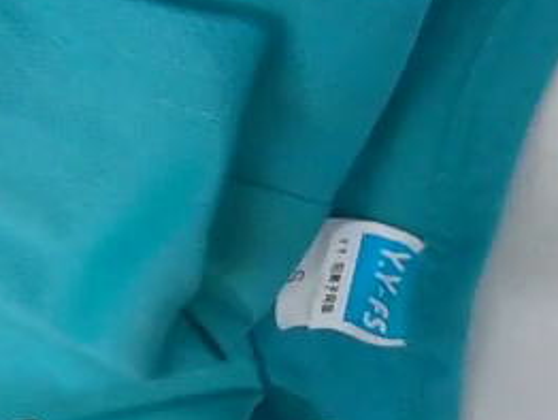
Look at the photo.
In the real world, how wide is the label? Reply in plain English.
Around 22 mm, I'd say.
